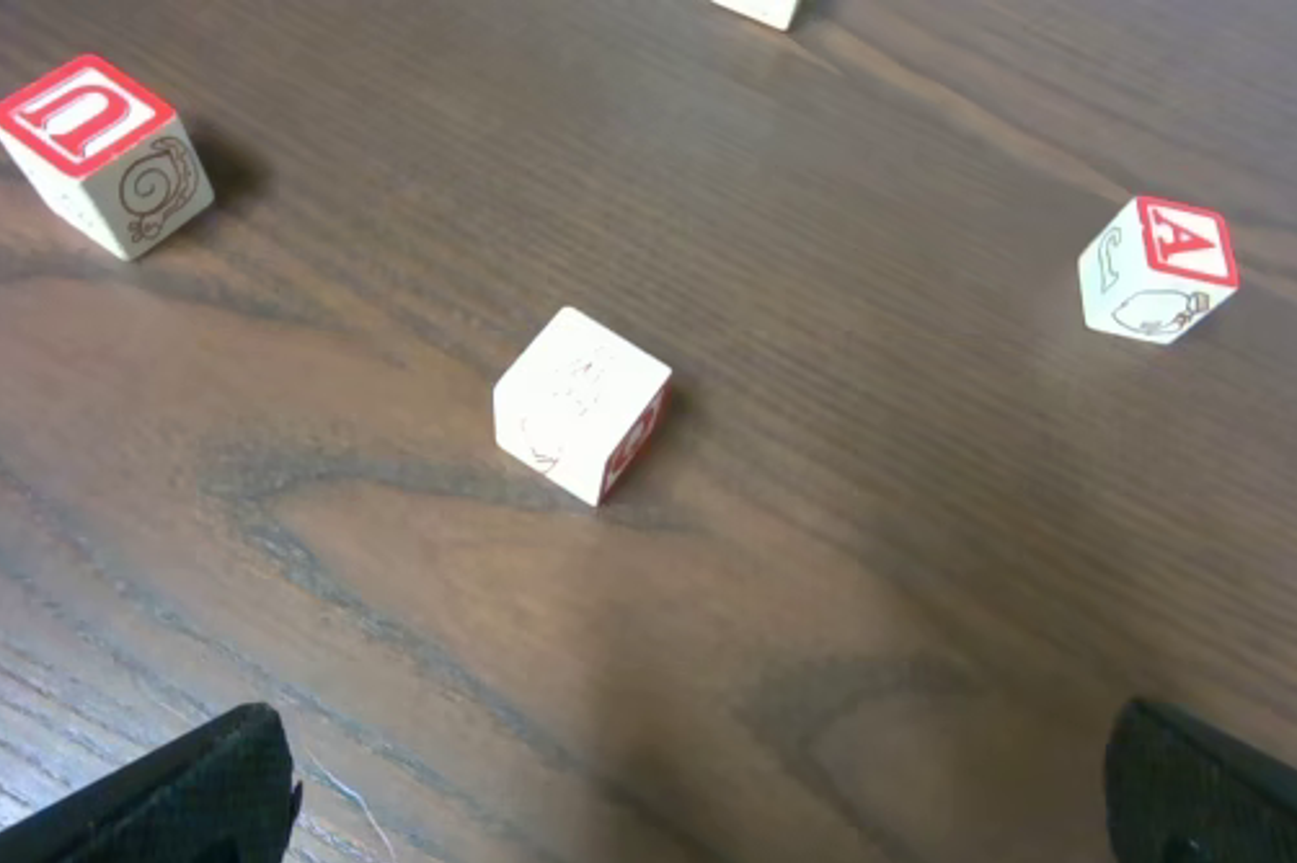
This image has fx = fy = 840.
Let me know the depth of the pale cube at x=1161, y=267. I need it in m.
0.239 m.
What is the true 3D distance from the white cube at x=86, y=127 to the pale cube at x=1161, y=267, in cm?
28.2 cm.
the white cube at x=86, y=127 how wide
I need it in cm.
3.8 cm.
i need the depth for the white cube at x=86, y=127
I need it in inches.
7.7 in.
